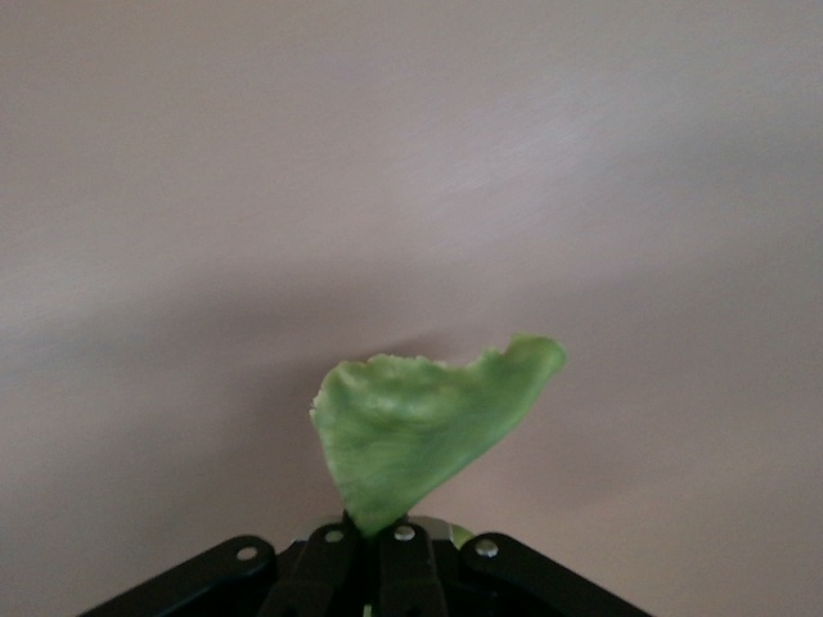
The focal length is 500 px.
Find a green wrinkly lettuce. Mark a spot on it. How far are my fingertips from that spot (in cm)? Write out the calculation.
Where the fingertips would meet: pixel (381, 491), depth ≈ 16.4 cm
Green wrinkly lettuce: pixel (401, 423), depth ≈ 13.4 cm
Forward = object depth - fingertip depth = 13.4 - 16.4 = -3.0 cm
Right of the fingertips ≈ 0.7 cm
Down from the fingertips ≈ -2.9 cm
Straight-line distance = √(forward² + right² + down²) = √((-3.0)² + 0.7² + (-2.9)²) = 4.2 cm
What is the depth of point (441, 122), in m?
0.228
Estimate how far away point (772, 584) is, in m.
0.271
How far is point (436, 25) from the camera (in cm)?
22.2
